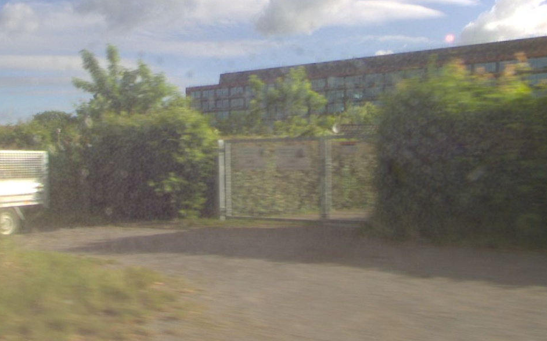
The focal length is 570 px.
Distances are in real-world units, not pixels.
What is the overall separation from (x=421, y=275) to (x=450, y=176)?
8.10 feet

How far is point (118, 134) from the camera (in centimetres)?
1090

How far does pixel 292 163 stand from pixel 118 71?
18.2 ft

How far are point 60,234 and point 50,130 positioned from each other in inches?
153

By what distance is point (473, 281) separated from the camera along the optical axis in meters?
6.13

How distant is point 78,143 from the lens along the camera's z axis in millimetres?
11890

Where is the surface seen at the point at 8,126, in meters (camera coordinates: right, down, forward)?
(-5.91, -0.97, 11.95)

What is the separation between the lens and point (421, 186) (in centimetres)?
856

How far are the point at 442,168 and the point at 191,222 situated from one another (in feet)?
14.0

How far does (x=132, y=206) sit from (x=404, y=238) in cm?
545

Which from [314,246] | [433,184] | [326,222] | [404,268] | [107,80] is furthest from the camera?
[107,80]

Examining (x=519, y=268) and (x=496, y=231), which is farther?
(x=496, y=231)

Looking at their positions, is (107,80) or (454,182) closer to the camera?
(454,182)

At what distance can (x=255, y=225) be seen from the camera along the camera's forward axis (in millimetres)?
9993

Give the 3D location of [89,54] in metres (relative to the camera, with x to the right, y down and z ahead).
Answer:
(-4.47, -2.74, 13.35)

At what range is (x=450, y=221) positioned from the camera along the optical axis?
331 inches

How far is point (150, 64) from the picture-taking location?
14054 mm

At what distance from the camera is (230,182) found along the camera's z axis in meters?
11.4

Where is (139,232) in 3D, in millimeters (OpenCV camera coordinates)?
(-2262, 1005, 9348)

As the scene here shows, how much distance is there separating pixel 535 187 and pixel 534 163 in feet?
1.18

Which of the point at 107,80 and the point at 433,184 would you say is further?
the point at 107,80

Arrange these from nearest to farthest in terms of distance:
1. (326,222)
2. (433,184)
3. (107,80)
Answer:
(433,184), (326,222), (107,80)

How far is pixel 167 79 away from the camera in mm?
13791
